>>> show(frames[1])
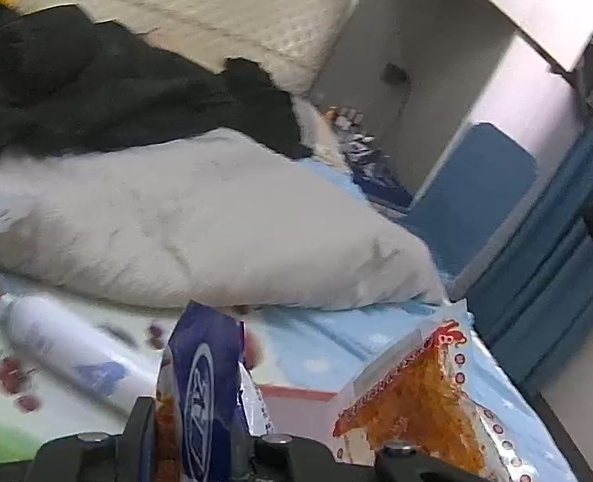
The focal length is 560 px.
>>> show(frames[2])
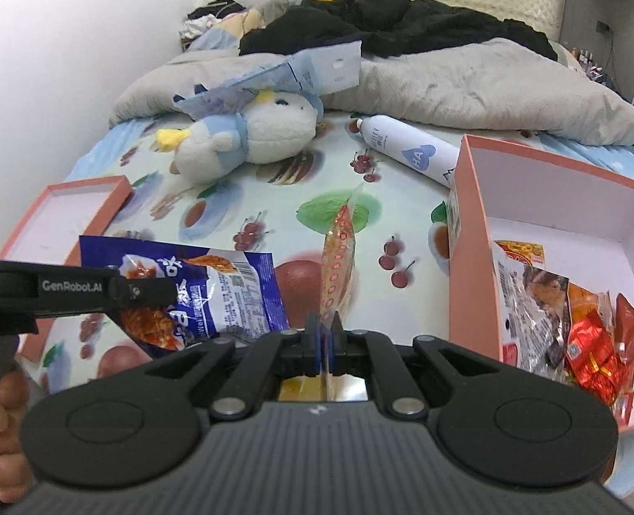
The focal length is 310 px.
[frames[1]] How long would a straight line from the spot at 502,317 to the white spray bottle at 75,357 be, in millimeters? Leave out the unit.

2417

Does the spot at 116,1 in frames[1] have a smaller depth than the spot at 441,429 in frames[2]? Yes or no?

no

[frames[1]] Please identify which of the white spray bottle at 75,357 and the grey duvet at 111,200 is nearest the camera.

white spray bottle

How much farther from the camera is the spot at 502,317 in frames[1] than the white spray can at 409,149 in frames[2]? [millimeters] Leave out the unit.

2176

